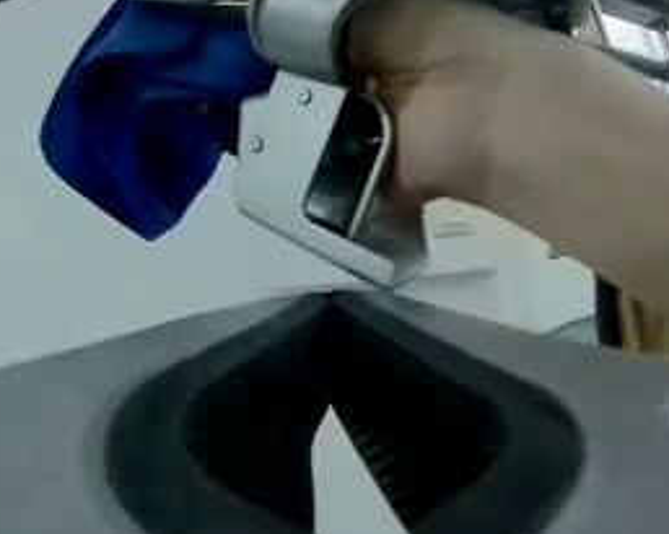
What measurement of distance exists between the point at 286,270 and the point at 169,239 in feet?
0.613

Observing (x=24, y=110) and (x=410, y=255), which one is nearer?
(x=410, y=255)

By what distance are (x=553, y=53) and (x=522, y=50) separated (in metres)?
0.010

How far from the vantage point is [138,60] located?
134 millimetres

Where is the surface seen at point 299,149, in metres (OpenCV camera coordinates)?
(-0.011, -0.036, 0.119)

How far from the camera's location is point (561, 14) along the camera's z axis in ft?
0.361

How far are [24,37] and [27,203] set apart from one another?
29.6 cm

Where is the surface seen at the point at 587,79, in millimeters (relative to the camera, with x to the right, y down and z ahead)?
(78, -51, 97)

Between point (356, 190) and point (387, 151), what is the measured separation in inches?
0.63

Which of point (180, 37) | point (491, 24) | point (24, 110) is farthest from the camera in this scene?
point (24, 110)

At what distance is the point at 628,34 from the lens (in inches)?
58.22

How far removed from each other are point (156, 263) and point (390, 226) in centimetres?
54.0

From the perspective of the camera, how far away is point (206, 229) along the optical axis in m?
0.608

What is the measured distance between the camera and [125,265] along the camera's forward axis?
0.576 m

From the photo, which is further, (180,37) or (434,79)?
(180,37)

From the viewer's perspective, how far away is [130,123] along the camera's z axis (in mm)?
154

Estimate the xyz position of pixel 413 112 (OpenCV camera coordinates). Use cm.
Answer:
(2.5, -4.7, 11.4)

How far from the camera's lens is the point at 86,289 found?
1.838 ft

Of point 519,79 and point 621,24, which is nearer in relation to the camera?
point 519,79

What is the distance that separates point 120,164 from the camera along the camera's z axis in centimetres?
16.3

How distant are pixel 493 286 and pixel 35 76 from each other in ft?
3.008

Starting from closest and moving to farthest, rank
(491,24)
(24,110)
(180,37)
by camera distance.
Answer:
(491,24) → (180,37) → (24,110)

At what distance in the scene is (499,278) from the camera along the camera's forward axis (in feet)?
2.523
